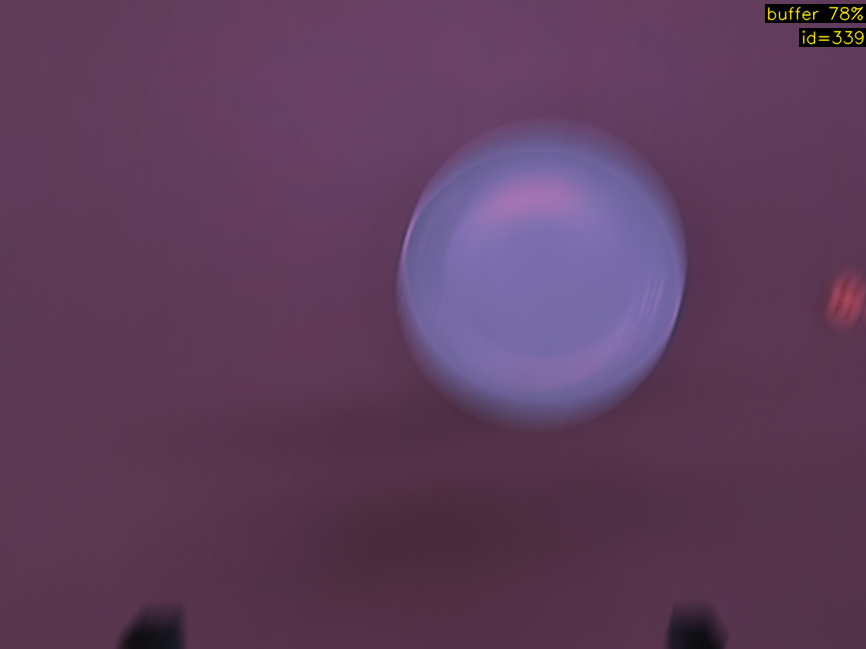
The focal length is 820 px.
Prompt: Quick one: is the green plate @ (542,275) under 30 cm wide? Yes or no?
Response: yes

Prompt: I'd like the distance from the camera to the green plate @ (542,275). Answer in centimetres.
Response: 59.1 cm

